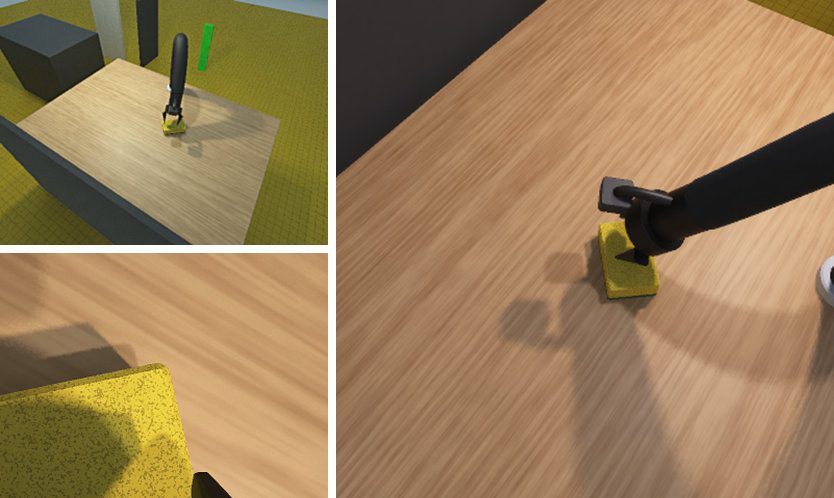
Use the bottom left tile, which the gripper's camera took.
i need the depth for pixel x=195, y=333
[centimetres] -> About 15.5 centimetres.
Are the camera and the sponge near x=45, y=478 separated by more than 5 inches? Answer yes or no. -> No.
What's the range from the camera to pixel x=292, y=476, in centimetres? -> About 16.1 centimetres.
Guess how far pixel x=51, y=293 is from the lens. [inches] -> About 5.5 inches.
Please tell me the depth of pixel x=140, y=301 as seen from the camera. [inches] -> About 5.9 inches.
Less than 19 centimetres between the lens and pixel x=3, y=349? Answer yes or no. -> Yes.
